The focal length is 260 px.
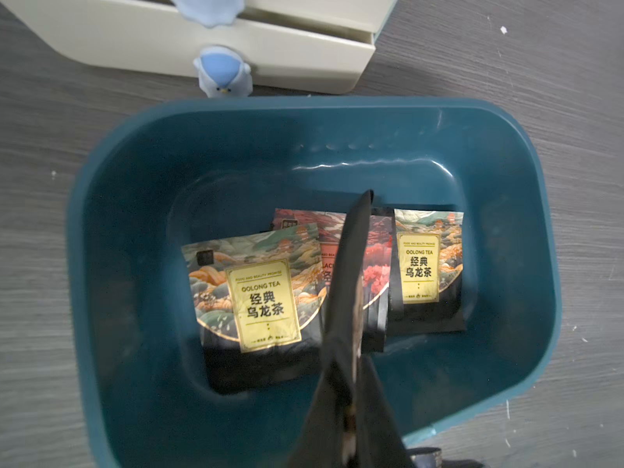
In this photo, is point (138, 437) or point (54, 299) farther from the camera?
point (54, 299)

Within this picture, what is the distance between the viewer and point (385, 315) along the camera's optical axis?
18.3 centimetres

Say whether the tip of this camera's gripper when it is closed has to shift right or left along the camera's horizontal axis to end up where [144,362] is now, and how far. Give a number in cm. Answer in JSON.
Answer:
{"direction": "left", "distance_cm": 9.2}

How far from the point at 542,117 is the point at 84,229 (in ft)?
1.180

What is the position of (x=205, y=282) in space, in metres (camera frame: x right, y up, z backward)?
(-0.059, -0.026, -0.158)

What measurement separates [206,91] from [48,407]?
184mm

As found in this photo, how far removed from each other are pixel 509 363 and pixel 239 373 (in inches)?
6.63

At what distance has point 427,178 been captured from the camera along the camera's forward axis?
0.202 m

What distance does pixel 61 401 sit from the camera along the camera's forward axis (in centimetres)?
16.3

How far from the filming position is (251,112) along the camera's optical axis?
12.5cm

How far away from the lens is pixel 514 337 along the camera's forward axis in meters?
0.166

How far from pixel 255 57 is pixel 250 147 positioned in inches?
1.91

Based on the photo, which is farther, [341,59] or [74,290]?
[341,59]

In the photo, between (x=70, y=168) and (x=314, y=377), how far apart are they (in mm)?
187

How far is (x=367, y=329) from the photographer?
0.179 metres

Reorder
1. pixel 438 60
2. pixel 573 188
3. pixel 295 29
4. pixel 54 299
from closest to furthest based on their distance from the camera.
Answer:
pixel 295 29
pixel 54 299
pixel 438 60
pixel 573 188

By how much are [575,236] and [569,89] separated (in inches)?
5.85

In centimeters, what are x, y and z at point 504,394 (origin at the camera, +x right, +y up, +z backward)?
(11.1, -8.6, -14.0)

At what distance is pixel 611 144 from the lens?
10.00 inches

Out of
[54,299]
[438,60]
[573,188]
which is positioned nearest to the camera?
[54,299]

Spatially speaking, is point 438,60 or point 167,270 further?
point 438,60

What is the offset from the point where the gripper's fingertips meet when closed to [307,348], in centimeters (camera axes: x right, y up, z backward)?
(-1.3, -1.9, -7.3)

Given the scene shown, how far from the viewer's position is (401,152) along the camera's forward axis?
0.191 m

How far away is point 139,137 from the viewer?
120 mm

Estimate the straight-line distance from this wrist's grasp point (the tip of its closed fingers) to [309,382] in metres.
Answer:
0.087

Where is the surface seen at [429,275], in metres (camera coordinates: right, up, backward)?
(0.093, -0.030, -0.196)

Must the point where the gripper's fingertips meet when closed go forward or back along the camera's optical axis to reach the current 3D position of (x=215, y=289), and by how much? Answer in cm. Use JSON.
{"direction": "forward", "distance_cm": 6.3}
